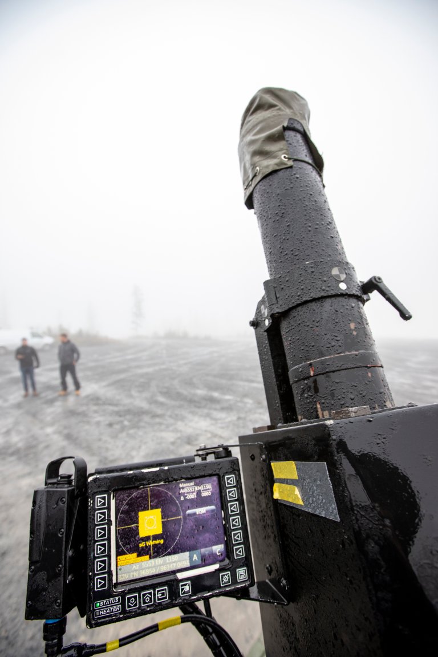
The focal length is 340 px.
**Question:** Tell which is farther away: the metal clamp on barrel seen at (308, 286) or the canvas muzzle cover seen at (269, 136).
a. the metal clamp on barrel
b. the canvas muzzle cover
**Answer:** b

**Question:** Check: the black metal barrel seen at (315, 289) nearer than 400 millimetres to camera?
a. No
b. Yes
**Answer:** a

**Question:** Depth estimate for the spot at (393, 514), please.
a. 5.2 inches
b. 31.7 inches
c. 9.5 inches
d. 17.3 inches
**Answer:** d

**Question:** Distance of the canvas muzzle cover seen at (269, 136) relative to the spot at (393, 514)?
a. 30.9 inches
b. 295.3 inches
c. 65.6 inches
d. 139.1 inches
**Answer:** a

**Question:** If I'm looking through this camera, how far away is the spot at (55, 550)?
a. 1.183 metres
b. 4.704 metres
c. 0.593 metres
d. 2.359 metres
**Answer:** c

